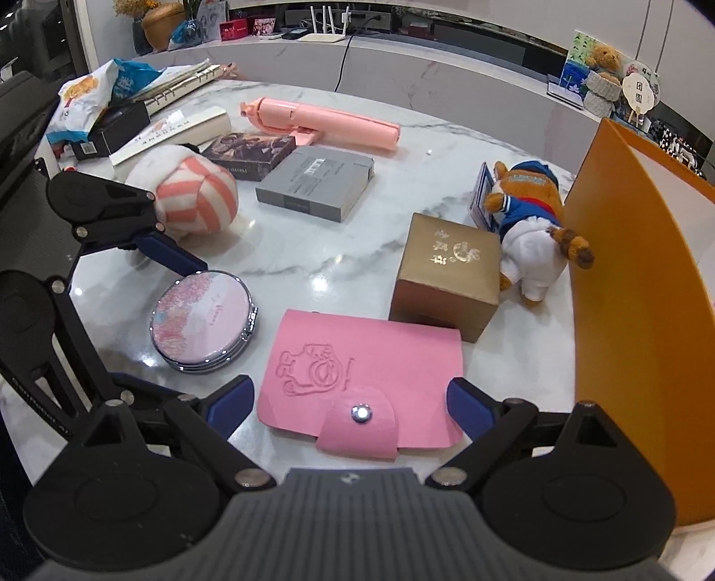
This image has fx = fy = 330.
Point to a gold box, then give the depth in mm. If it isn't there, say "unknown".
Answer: (x=447, y=275), 175mm
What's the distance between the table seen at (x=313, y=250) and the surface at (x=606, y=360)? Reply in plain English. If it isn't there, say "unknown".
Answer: About 207mm, straight-line.
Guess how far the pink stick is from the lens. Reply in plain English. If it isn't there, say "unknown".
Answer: Maybe 315mm.
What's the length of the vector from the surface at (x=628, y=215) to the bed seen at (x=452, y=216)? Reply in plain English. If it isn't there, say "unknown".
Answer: unknown
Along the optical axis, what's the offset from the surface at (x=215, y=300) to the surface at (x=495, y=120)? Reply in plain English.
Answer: by 836mm
